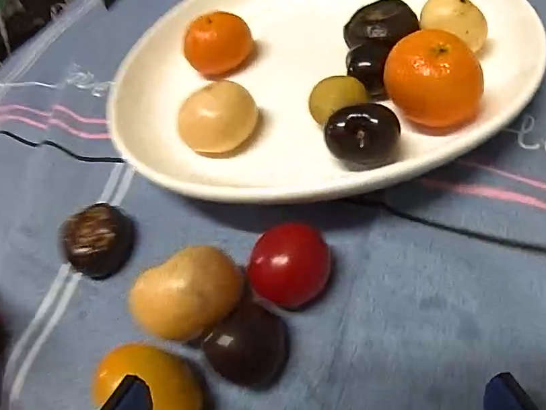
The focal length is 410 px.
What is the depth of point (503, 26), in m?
0.196
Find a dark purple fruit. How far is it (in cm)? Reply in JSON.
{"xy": [361, 133], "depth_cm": 16.3}
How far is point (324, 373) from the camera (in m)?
0.150
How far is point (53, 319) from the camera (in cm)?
19.1
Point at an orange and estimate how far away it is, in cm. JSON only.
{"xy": [432, 75], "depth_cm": 15.6}
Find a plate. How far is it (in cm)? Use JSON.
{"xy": [297, 3], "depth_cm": 26.6}
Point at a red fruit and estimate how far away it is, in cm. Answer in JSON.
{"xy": [290, 261], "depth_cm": 15.0}
